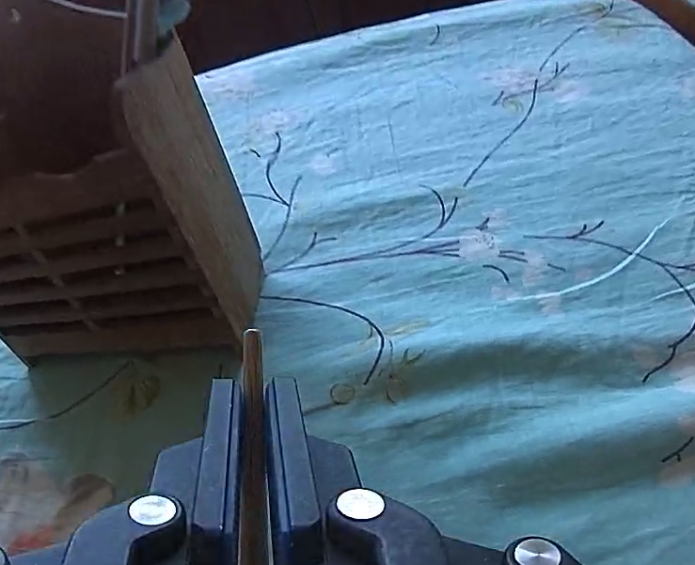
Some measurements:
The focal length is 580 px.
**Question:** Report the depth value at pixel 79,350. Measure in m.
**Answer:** Close to 0.278m.

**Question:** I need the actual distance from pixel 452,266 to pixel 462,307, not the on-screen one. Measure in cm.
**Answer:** I'd say 2.6cm.

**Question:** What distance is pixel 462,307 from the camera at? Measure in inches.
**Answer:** 10.2in or so.

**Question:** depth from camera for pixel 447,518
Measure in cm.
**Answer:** Pixel 447,518 sits about 19.2cm away.

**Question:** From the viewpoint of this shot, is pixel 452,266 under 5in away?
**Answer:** No

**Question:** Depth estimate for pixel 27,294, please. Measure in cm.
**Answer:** It's roughly 24.8cm from the lens.

